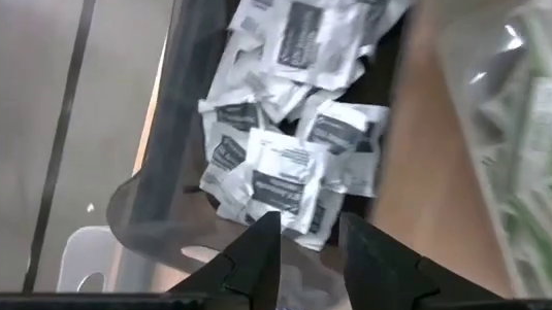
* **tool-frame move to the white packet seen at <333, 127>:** right 1.9 cm; up 1.4 cm; forward 10.0 cm
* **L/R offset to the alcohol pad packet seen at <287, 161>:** left 0.9 cm
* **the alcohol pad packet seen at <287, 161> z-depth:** 20.1 cm
